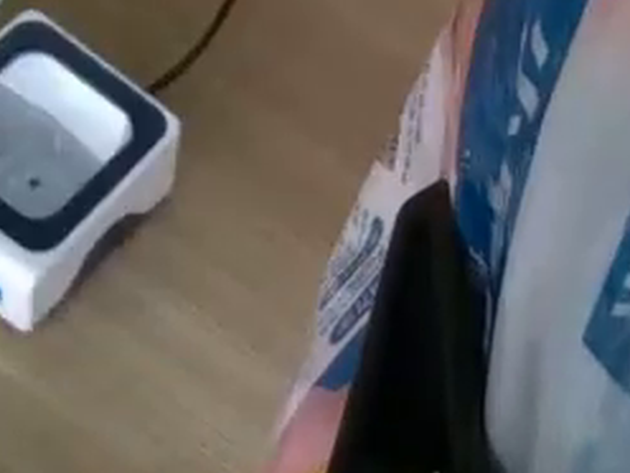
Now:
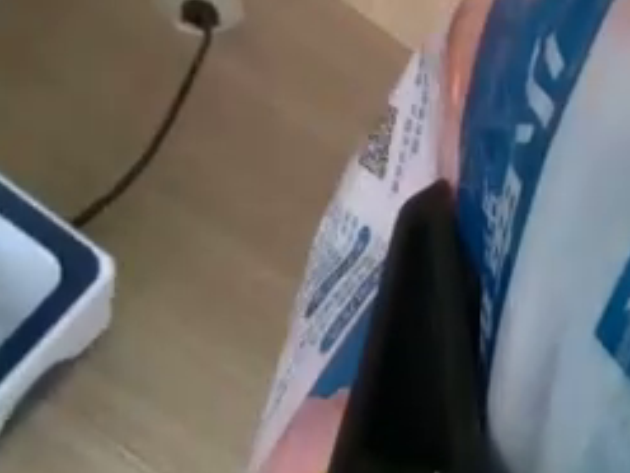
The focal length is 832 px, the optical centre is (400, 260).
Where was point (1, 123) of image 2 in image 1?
[73, 6]
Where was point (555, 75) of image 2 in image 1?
on the gripper
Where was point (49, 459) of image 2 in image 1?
[120, 305]
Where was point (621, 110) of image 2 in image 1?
moved
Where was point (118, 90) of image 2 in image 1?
out of view
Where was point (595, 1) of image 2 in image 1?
on the gripper
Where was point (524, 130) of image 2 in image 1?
on the gripper
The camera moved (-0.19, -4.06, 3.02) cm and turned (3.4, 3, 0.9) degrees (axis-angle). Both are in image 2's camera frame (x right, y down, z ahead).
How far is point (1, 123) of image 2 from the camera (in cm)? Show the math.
Match in image 1: (73, 6)
Lens distortion: small
Corrected for the turn = (73, 6) rotated by (-3.4, -3, -0.9) degrees = (24, 60)
Disparity in y = 60 - 123 = -63 px
Pixels from centre = 60 - 260 = -200 px
Depth = (focal length * move down - pixels from centre * move ahead) / disparity = (832 * (-4.06) - (-200) * 3.02) / (-63) = (-3377.92 - (-604)) / (-63) = -2773.92 / (-63) = 44.0 cm
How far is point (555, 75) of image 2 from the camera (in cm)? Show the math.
Match in image 1: it moves with the camera, so can't triangulate
Depth ~ 7.3 cm
